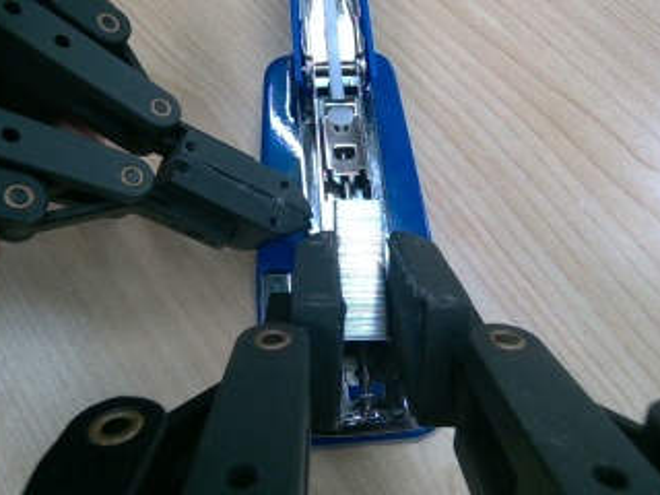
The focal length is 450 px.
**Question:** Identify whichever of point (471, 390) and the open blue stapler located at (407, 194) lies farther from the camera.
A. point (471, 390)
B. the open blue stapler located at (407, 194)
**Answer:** B. the open blue stapler located at (407, 194)

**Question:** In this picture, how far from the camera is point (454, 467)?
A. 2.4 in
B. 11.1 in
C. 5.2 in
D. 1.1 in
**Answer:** C. 5.2 in

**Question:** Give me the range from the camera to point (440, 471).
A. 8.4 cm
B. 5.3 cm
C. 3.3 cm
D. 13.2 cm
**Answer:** D. 13.2 cm

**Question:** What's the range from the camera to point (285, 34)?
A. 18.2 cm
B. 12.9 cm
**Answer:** A. 18.2 cm

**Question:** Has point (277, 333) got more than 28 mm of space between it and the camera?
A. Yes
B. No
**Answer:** A. Yes

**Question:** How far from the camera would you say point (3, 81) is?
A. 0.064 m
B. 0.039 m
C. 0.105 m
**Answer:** C. 0.105 m

